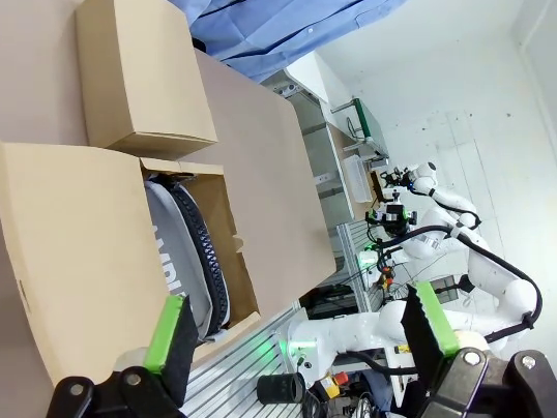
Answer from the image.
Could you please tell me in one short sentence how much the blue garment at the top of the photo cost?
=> The photo can't tell us what the blue garment cost.
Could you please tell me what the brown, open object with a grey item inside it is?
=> A cardboard box
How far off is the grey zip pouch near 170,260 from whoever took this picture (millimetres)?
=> 431 millimeters
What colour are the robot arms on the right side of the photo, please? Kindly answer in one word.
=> White
